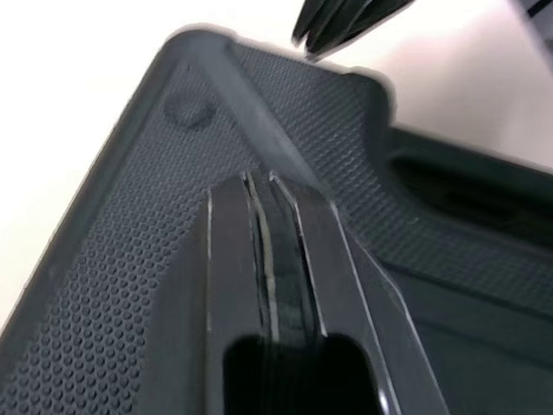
Tell me how far into the scene point (44, 327) sits, measured from the camera. I need it in mm. Around 90 millimeters
What's the depth of point (501, 263) in this frame, in mm? Around 104 millimeters
quick q: point (248, 153) under 50 millimeters from the cam? Write 1 for yes and 0 for no. 0
So how far away from us is point (97, 410) in this picture, in mm? Around 83 millimeters
Check which of point (413, 351) and point (498, 308) is farther from the camera. Point (498, 308)
distance from camera to point (373, 225), in mm? Around 105 millimeters
